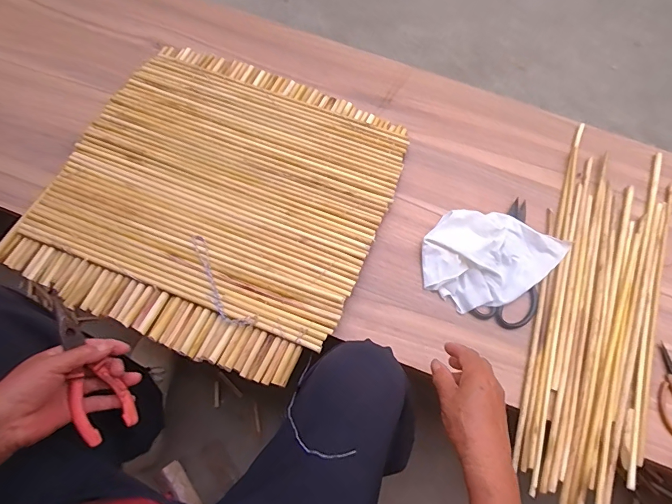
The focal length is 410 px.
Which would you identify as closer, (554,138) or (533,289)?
(533,289)

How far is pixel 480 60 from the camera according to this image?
3.535ft

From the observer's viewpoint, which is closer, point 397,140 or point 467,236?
point 467,236

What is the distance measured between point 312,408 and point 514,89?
1.016 metres

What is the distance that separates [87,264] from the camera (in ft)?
1.844

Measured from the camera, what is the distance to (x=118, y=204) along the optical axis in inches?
23.43

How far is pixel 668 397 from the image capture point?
20.51 inches

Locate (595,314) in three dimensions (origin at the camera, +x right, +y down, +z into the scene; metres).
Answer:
(0.360, 0.087, 0.553)

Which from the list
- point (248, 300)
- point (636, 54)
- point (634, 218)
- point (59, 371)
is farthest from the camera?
point (636, 54)

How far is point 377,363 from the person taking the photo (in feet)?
1.405

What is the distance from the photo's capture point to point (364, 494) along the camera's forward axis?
390mm

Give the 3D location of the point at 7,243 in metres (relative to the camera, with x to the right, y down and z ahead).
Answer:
(-0.446, -0.011, 0.574)

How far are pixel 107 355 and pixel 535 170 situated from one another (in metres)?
0.653

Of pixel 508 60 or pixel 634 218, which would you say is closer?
pixel 634 218

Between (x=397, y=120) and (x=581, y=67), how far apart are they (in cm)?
74.6

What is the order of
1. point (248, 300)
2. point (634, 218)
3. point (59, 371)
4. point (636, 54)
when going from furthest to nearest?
point (636, 54), point (634, 218), point (248, 300), point (59, 371)

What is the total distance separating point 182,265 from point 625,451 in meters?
0.615

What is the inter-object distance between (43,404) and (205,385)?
0.404 metres

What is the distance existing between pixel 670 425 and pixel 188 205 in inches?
27.97

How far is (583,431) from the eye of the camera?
499 millimetres

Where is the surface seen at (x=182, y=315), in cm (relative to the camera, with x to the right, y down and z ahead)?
(-19.9, 8.2, 53.7)

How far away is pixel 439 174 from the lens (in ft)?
2.093

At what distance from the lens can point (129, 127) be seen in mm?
643
